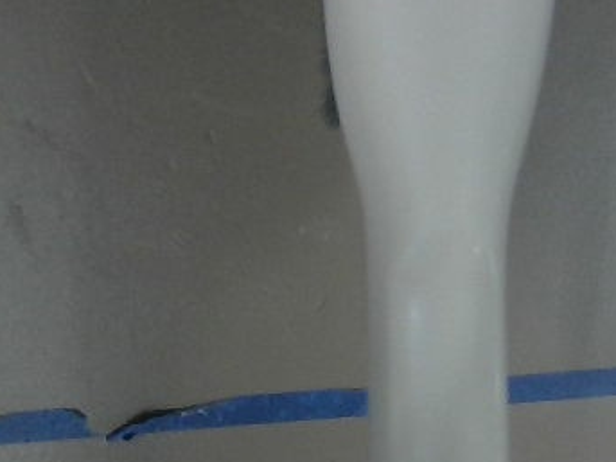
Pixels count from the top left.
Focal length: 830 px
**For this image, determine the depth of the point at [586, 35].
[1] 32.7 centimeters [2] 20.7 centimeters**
2

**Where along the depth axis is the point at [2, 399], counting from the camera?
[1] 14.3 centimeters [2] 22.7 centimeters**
2

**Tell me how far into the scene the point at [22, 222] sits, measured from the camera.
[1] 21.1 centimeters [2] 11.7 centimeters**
1

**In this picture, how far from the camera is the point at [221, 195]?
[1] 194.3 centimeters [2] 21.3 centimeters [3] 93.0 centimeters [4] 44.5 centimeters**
2

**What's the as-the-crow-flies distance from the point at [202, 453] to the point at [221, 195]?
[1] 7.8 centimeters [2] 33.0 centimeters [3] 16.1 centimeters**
1

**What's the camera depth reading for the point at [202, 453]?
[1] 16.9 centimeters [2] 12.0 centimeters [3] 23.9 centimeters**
3

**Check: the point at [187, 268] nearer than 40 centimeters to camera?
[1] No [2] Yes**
2

